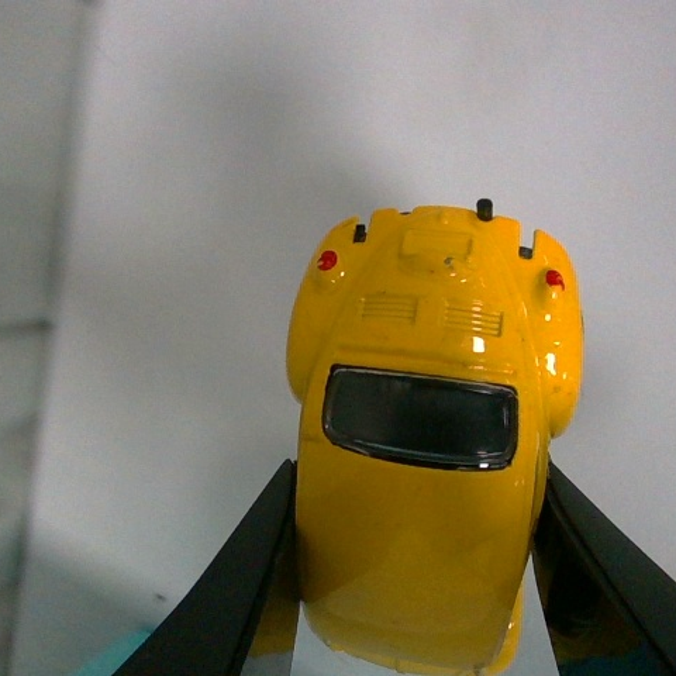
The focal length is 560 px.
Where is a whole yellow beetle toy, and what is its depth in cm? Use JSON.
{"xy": [435, 334], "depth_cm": 7.8}
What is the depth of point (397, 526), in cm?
7.8
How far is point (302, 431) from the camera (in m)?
0.082
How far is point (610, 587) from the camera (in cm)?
6.8
